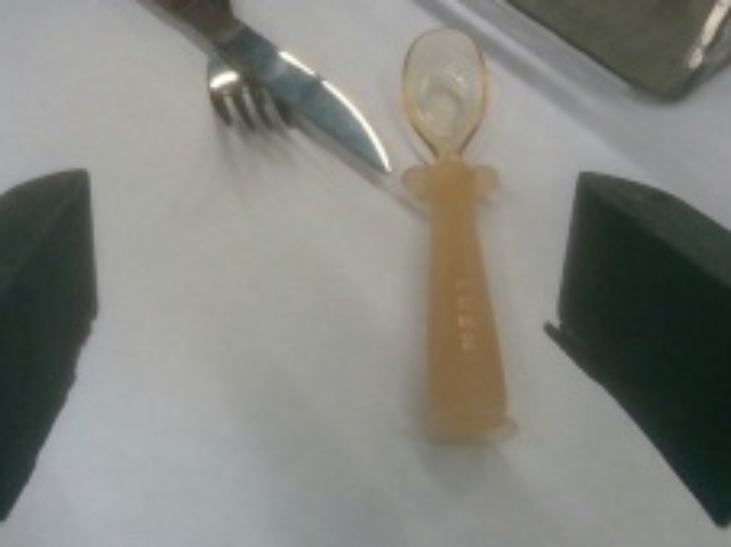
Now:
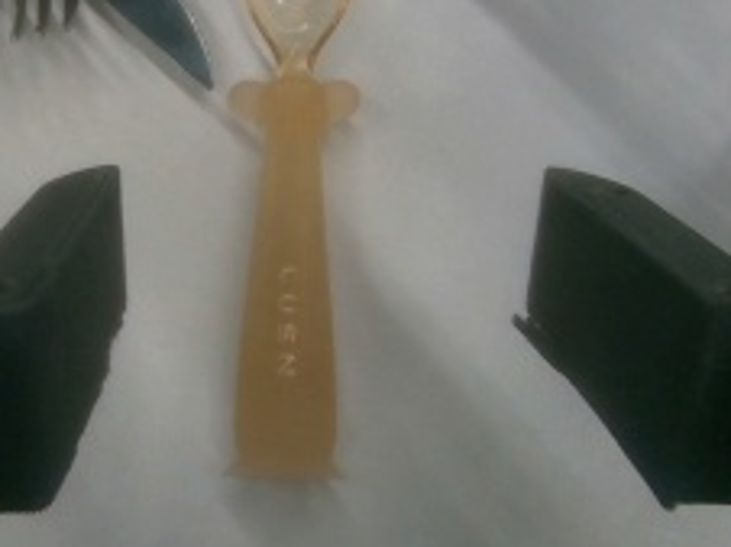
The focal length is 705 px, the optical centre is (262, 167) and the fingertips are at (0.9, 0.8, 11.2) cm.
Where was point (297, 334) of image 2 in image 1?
[472, 322]
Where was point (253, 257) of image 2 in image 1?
[431, 285]
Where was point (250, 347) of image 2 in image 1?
[436, 336]
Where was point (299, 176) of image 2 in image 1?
[461, 226]
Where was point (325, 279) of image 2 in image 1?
[488, 291]
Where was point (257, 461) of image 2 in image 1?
[450, 411]
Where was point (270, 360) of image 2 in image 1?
[454, 341]
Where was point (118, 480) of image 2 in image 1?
[334, 445]
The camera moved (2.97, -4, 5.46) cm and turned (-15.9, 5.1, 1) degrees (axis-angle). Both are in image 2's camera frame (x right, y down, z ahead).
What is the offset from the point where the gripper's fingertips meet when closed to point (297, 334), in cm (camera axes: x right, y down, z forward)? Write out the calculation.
Same point in image 1: (472, 322)
Lens distortion: small
Corrected for the turn = (472, 322) rotated by (15.9, -5.1, -1) degrees = (402, 120)
Parallax in y = 120 - 334 = -214 px
Pixels from centre = 120 - 167 = -47 px
Depth = (focal length * move down - pixels from centre * move ahead) / parallax = (705 * (-4) - (-47) * 5.46) / (-214) = (-2820 - (-256.62)) / (-214) = -2563.38 / (-214) = 12.0 cm
Right of the camera = (x - centre x) * depth / focal length = (297 - 262) * 12.0 / 705 = 0.6 cm
Down from the camera = (y - centre y) * depth / focal length = (334 - 167) * 12.0 / 705 = 2.8 cm
From the fingertips = (right, down, depth) - fingertips = (0.6, 2.8, 12.0) - (0.9, 0.8, 11.2) = (-0.3, 2.0, 0.8) cm
Between the fingers? no
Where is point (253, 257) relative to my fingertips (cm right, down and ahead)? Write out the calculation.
Same point in image 1: (431, 285)
Lens distortion: small
Corrected for the turn = (431, 285) rotated by (15.9, -5.1, -1) degrees = (365, 85)
Parallax in y = 85 - 257 = -172 px
Pixels from centre = 85 - 167 = -82 px
Depth = (focal length * move down - pixels from centre * move ahead) / parallax = (705 * (-4) - (-82) * 5.46) / (-172) = (-2820 - (-447.72)) / (-172) = -2372.28 / (-172) = 13.8 cm
Right of the camera = (x - centre x) * depth / focal length = (253 - 262) * 13.8 / 705 = -0.2 cm
Down from the camera = (y - centre y) * depth / focal length = (257 - 167) * 13.8 / 705 = 1.8 cm
From the fingertips = (right, down, depth) - fingertips = (-0.2, 1.8, 13.8) - (0.9, 0.8, 11.2) = (-1.1, 1.0, 2.6) cm
Between the fingers? no
